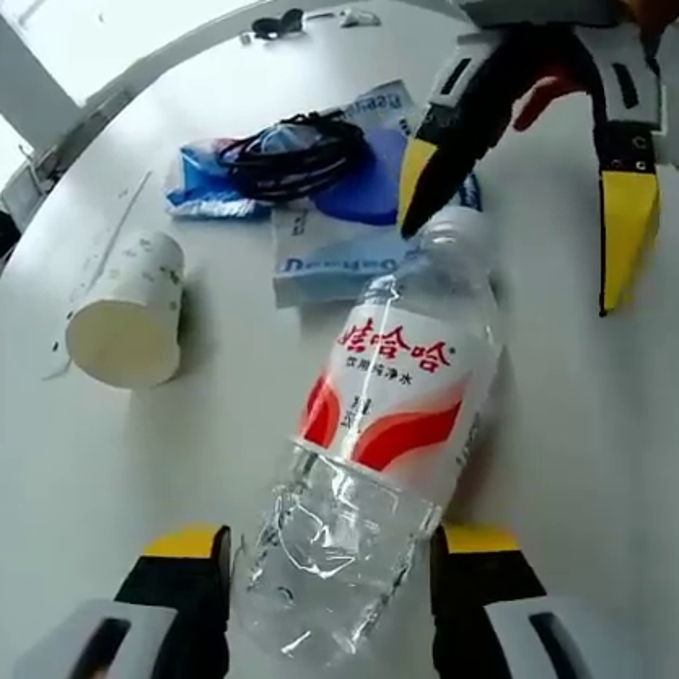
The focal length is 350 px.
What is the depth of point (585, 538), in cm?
9.8
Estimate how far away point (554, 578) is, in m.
0.097
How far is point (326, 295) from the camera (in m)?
0.159
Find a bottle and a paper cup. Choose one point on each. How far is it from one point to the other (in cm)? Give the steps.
Bottle: pixel (372, 468), depth ≈ 8.4 cm
Paper cup: pixel (121, 334), depth ≈ 15.1 cm
Gap in the image plane ≈ 12.1 cm
Depth gap = 15.1 - 8.4 = 6.7 cm
Total distance = √(gap in the image plane² + depth gap²) = √(12.1² + 6.7²) = 13.8 cm
